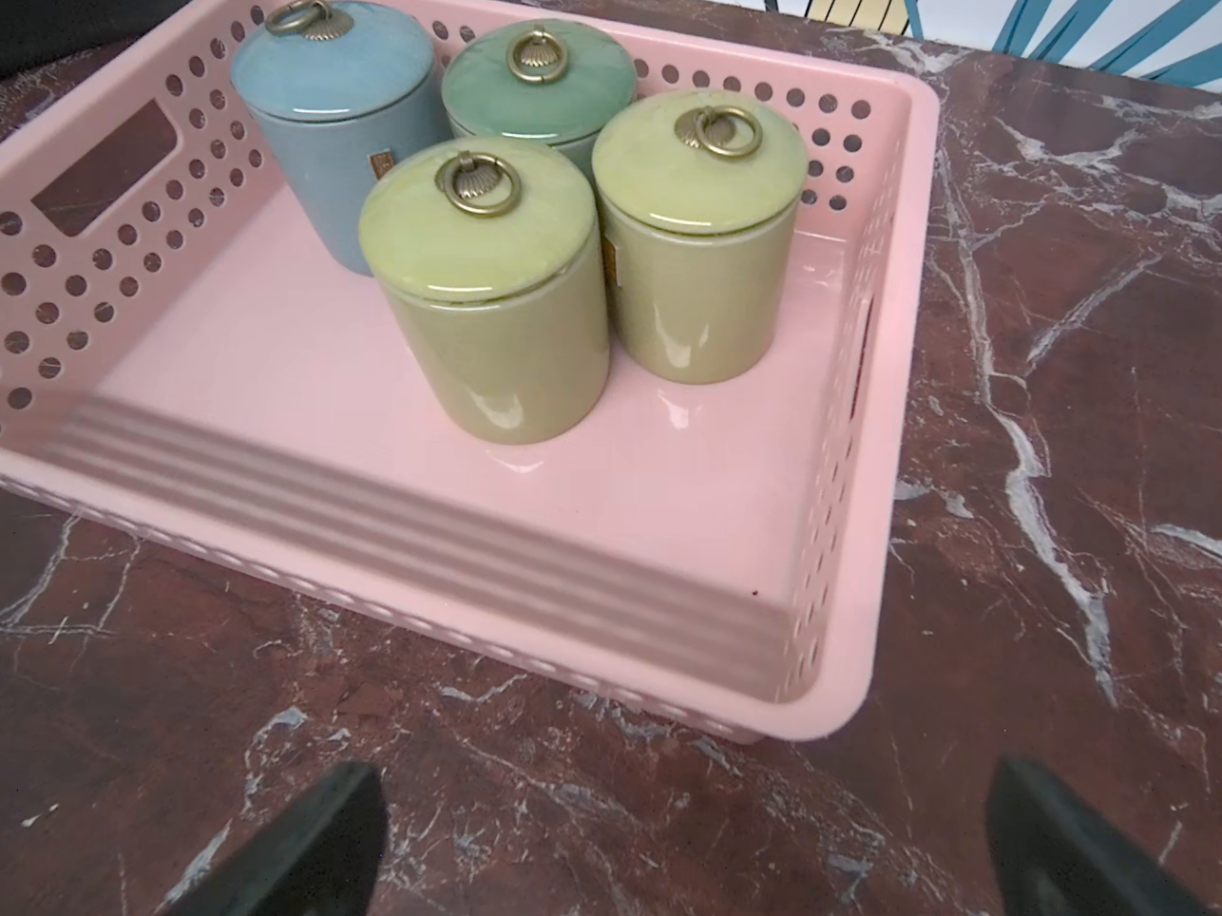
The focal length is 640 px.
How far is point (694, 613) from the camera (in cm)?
23.8
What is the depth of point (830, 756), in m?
0.215
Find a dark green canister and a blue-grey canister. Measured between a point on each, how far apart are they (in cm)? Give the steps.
Dark green canister: pixel (544, 85), depth ≈ 25.1 cm
Blue-grey canister: pixel (334, 133), depth ≈ 25.8 cm
Offset across the image ≈ 8.7 cm
Depth offset = 25.8 - 25.1 = 0.7 cm
Straight-line distance = √(offset across the image² + depth offset²) = √(8.7² + 0.7²) = 8.7 cm
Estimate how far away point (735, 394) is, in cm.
28.9
